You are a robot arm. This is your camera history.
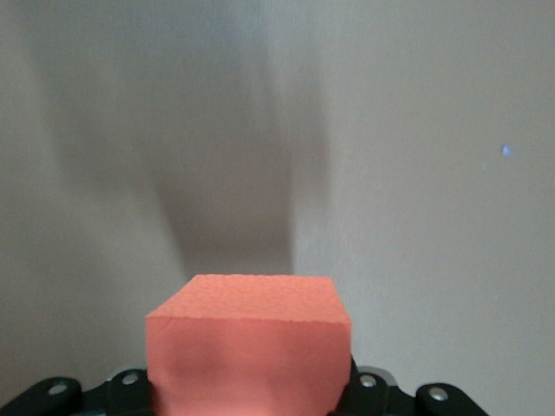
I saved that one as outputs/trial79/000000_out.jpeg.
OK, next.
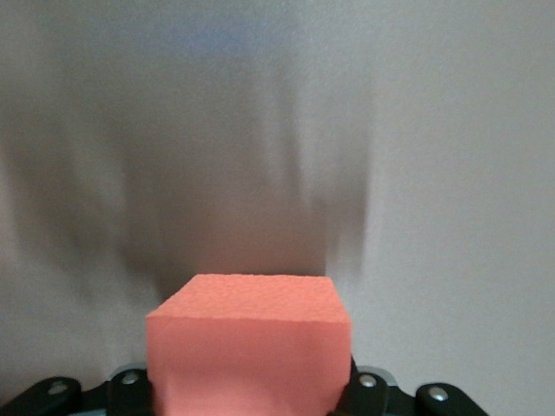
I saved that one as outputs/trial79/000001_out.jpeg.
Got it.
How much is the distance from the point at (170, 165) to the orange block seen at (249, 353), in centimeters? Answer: 8.1 cm
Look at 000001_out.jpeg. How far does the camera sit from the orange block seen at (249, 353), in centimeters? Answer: Close to 10.3 cm.
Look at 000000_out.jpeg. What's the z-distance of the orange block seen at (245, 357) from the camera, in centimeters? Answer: About 10.4 cm from the camera.
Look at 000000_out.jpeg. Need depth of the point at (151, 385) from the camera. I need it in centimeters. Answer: About 11.3 cm from the camera.
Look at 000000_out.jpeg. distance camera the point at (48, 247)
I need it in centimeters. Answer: About 21.4 cm.
